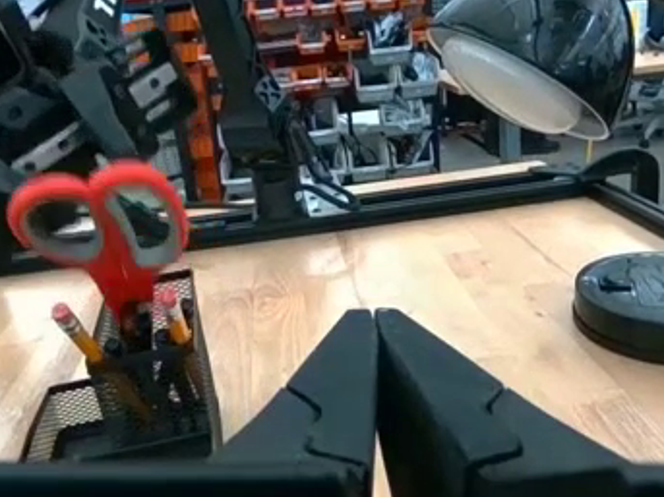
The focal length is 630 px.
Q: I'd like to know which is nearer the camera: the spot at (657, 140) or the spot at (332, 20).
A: the spot at (332, 20)
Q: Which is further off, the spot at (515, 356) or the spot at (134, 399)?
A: the spot at (515, 356)
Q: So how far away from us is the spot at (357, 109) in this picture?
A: approximately 220.8 centimetres
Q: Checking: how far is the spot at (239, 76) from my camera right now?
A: approximately 64.0 centimetres
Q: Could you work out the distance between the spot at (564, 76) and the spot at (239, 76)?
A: approximately 38.1 centimetres
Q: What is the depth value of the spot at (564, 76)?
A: approximately 34.2 centimetres
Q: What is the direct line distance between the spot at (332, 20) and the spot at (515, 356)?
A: approximately 190.1 centimetres
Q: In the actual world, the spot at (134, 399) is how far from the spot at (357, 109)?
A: approximately 198.9 centimetres
